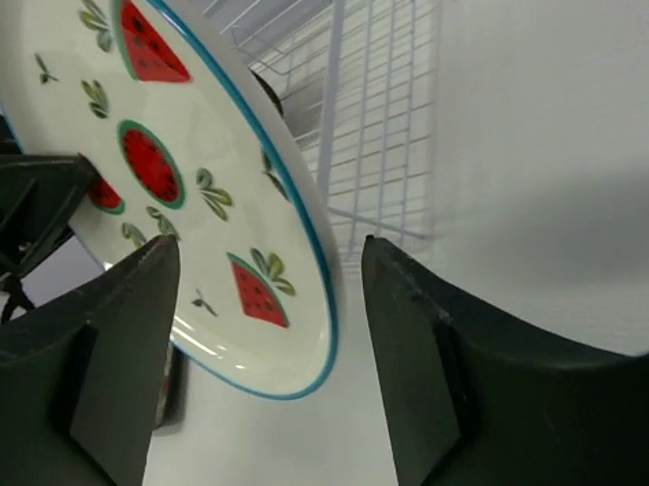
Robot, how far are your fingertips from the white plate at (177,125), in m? Around 0.067 m.
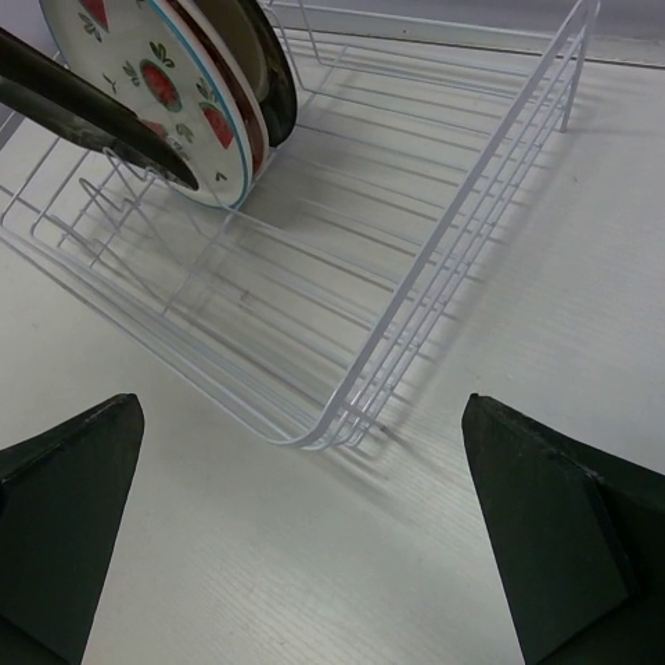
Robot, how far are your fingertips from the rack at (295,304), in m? Around 0.255 m.
